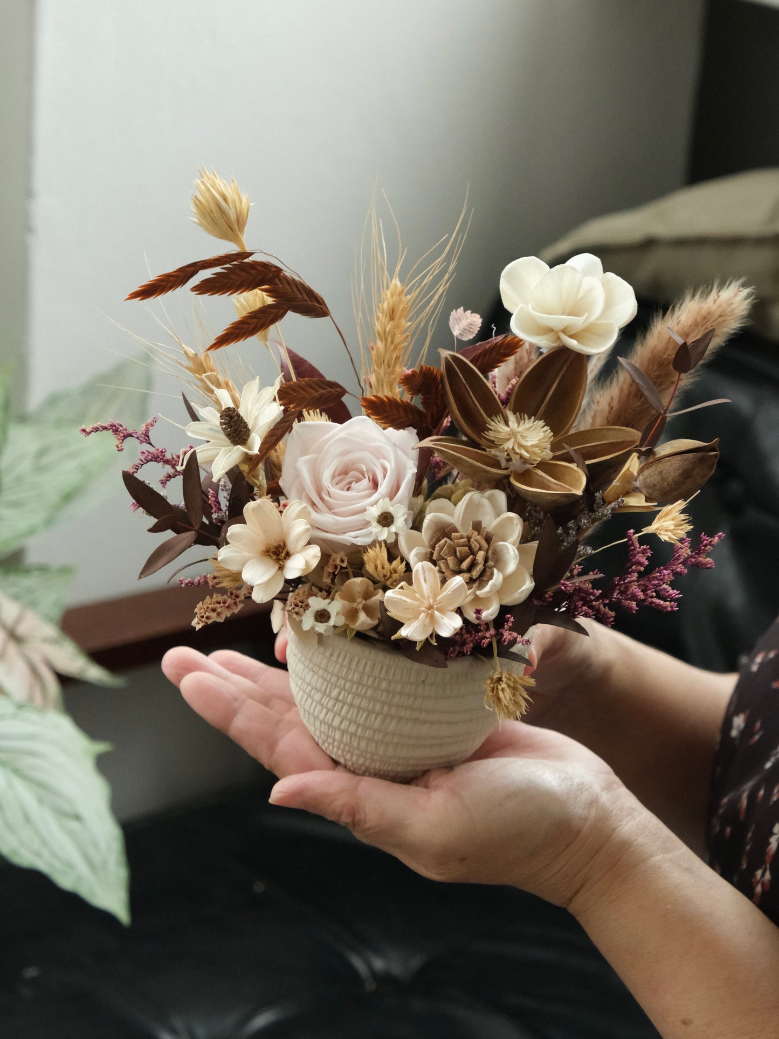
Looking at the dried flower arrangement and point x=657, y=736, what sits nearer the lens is the dried flower arrangement.
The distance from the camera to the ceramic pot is 53 cm.
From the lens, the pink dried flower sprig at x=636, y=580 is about 50 cm away.
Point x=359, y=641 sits 52 cm from the camera.
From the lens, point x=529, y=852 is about 55 cm away.
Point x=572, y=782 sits 56 cm from the camera.
